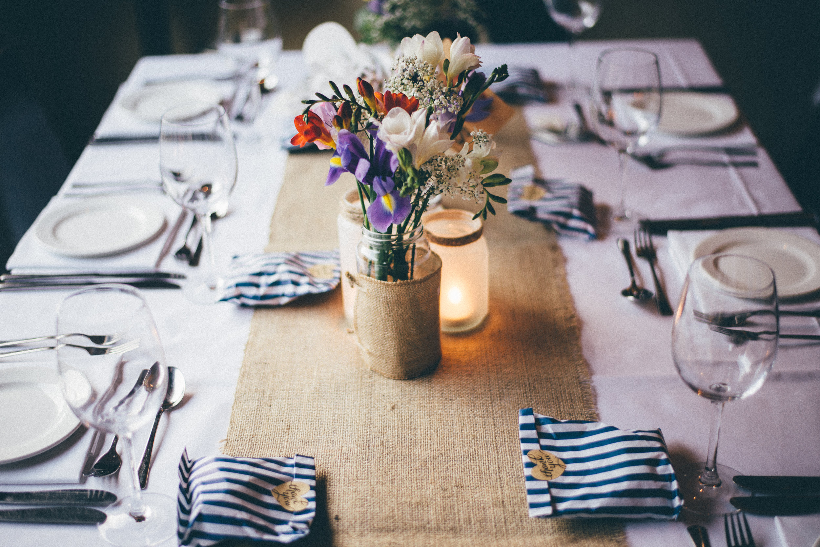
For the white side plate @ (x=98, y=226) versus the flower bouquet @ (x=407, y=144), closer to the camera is the flower bouquet.
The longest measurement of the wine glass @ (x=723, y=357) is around 21.0 centimeters.
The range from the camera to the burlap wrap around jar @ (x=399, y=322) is 86.7 centimeters.
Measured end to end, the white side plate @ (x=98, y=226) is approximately 16.0 centimeters.
